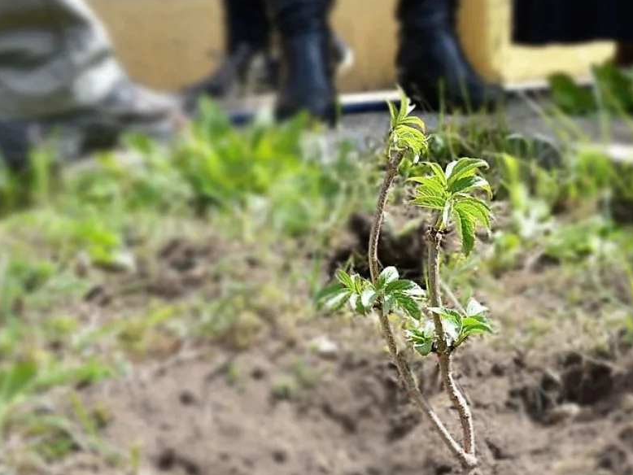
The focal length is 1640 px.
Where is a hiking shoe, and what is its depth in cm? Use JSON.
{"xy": [85, 125], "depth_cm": 238.1}
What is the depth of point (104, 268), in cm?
232.1
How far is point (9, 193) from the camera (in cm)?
249.0
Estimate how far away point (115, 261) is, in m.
2.300
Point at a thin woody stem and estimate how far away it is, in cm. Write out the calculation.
Pixel: (392, 336)
Edges: (390, 151), (460, 466)
Size in the image = √((460 - 390)² + (466 - 151)²) = 323 px
Actual size ≈ 23.2 cm
Distance from the camera = focal length · actual size / size in the image = 1640 · 23.2 / 323 = 117.8 cm
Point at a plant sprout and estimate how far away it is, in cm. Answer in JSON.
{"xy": [425, 302], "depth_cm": 118.8}
